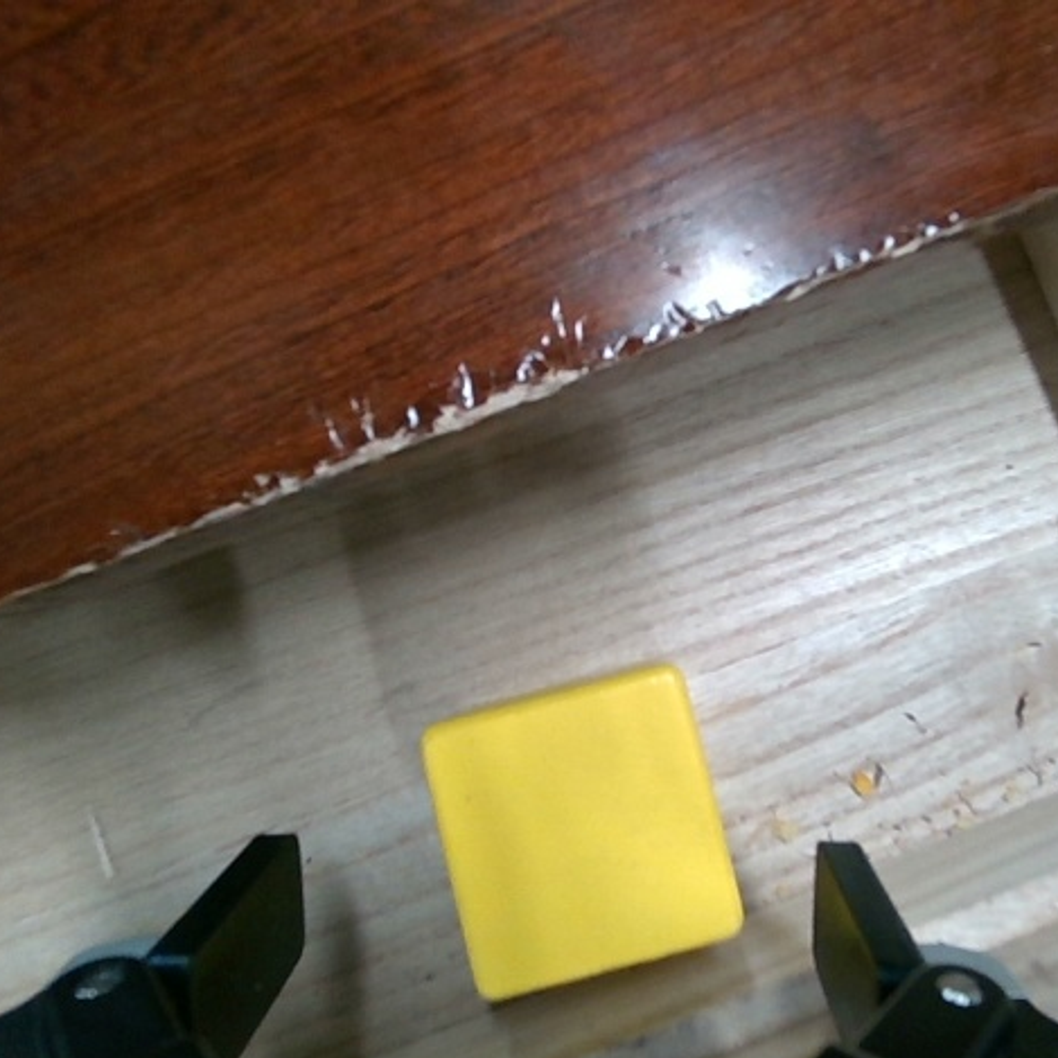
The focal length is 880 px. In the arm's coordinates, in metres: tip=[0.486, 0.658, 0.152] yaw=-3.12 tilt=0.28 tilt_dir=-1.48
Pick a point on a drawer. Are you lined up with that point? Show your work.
Drawer: at (971, 519)
Going straight down, the gripper lands at: (566, 862)
Gap right in the image: about 0.096 m
Gap up in the image: about 0.071 m
Image right, in the arm's axes = (cos(yaw), sin(yaw)) = (cos(-3.12), sin(-3.12)) = (-1.000, -0.022)
Image up, in the arm's axes = (-sin(yaw), cos(yaw)) = (0.022, -1.000)
Move = gap right * image right + gap up * image up = 0.096 * (-1.000, -0.022) + 0.071 * (0.022, -1.000) = (-0.094, -0.073) m
New position = tip + move = (0.486, 0.658) + (-0.094, -0.073) = (0.392, 0.585) m
Distance to move = sqrt((-0.094)^2 + (-0.073)^2) = 0.119 m
Lined up (within 0.02 m)? 0.119 >= 0.02, so no
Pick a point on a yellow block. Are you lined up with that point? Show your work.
Yellow block: at (589, 867)
Going straight down, the gripper lands at: (566, 862)
Gap right in the image: about 0.005 m
Gap up in the image: about 0.000 m
Image right, in the arm's axes = (cos(yaw), sin(yaw)) = (cos(-3.12), sin(-3.12)) = (-1.000, -0.022)
Image up, in the arm's axes = (-sin(yaw), cos(yaw)) = (0.022, -1.000)
Move = gap right * image right + gap up * image up = 0.005 * (-1.000, -0.022) + 0.000 * (0.022, -1.000) = (-0.005, 0.000) m
New position = tip + move = (0.486, 0.658) + (-0.005, 0.000) = (0.481, 0.658) m
Distance to move = sqrt((-0.005)^2 + 0.000^2) = 0.005 m
Lined up (within 0.02 m)? 0.005 < 0.02, so yes
